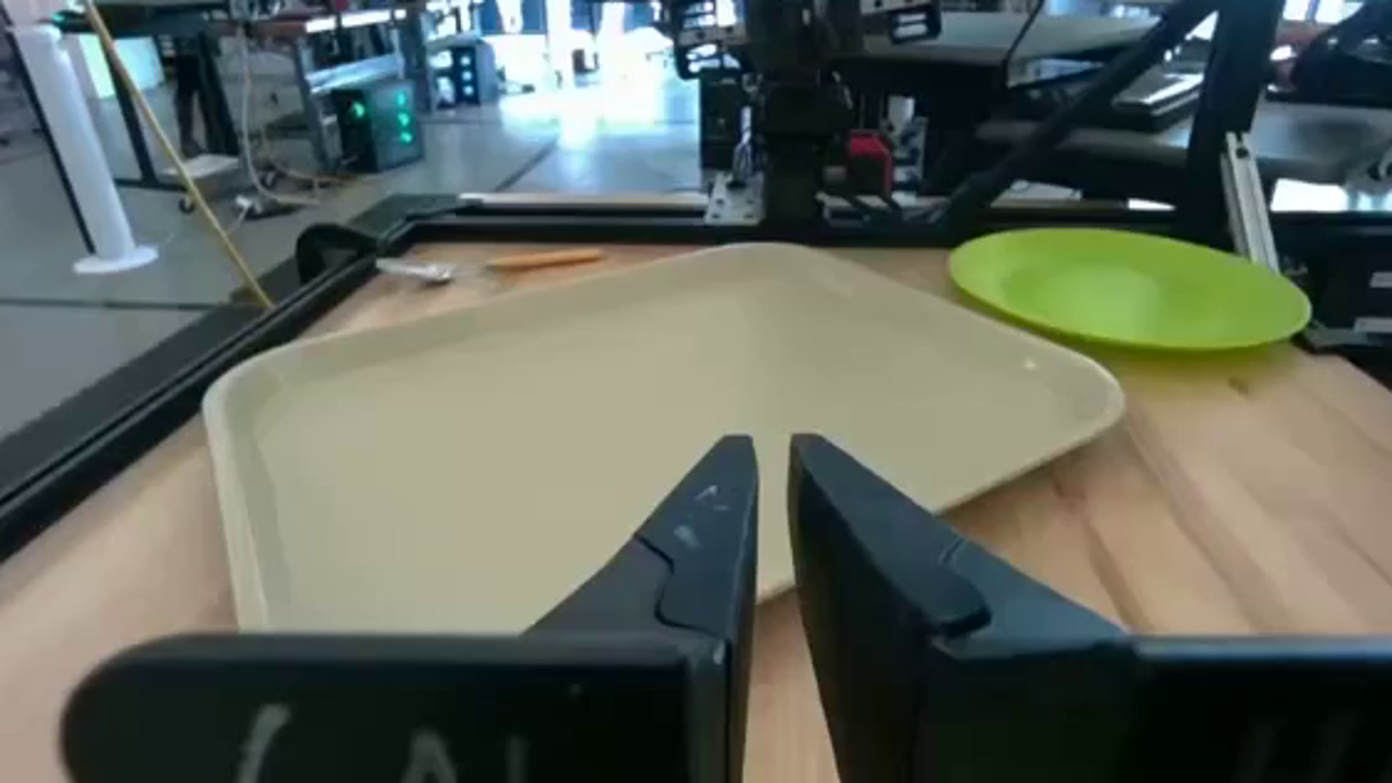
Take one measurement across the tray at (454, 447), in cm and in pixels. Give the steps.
Actual size ≈ 46.2 cm
Edges: (222, 510), (1094, 362)
Size in the image = √((1094 - 222)² + (510 - 362)²) = 884 px
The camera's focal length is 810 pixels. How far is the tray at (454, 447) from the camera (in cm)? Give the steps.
Distance = focal length × actual size / size in the image = 810 × 46.2 / 884 = 42.3 cm
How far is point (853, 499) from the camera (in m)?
0.085
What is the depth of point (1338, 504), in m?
0.383
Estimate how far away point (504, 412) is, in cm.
47.7
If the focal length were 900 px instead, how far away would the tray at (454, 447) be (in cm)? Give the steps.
Distance = focal length × actual size / size in the image = 900 × 46.2 / 884 = 47.0 cm
